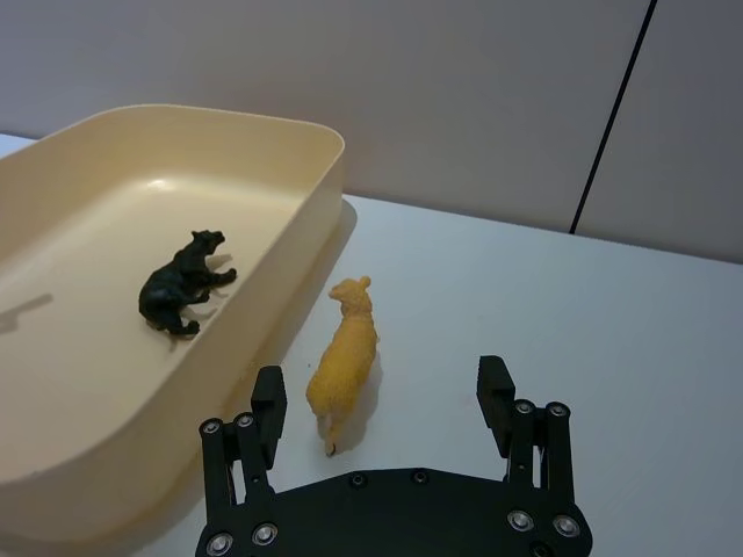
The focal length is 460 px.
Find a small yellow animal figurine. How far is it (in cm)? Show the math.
Pixel: (345, 357)
Opposite edges: (325, 442), (363, 276)
Apparent size = sqrt((363 - 325)^2 + (442 - 276)^2) = 170 px
Actual size: about 10.1 cm
Distance = focal length * actual size / apparent size = 460 * 10.1 / 170 = 27.3 cm
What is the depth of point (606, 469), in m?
0.266
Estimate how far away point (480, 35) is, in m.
0.371
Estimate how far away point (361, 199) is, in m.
0.481
